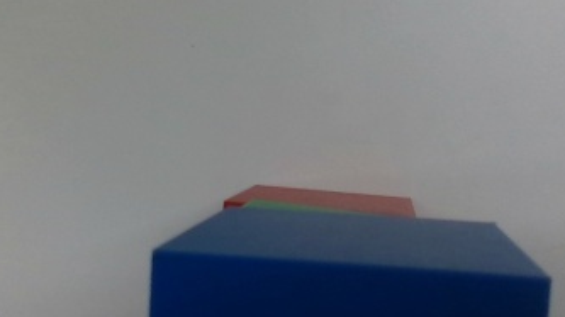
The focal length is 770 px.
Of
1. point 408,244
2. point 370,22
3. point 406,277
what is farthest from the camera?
point 370,22

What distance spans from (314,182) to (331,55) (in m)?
0.040

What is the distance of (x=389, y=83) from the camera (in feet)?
0.768

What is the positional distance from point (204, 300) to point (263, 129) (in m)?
0.118

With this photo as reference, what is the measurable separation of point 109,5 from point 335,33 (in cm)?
7.1

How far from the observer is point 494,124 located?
0.232m

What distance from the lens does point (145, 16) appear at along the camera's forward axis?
24.0 centimetres

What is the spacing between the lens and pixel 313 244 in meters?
0.137

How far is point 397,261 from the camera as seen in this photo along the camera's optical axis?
0.416ft

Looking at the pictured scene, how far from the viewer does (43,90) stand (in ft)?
0.791

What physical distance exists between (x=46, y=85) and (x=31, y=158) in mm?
23

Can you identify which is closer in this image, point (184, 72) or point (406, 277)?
point (406, 277)

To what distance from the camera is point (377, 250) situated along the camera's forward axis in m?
0.138

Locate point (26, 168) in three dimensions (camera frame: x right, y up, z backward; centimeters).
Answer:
(-8.0, -0.3, -24.2)

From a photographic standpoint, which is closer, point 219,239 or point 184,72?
point 219,239

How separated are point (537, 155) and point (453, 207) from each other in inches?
1.16

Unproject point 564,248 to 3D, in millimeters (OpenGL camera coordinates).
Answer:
(86, -27, -233)

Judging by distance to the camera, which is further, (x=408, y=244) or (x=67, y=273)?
(x=67, y=273)

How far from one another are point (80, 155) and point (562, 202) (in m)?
0.149

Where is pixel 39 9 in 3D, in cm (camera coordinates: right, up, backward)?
(-7.6, 4.7, -24.2)

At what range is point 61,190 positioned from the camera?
0.793 feet

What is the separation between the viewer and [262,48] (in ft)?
0.779

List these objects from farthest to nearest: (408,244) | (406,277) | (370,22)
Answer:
(370,22)
(408,244)
(406,277)
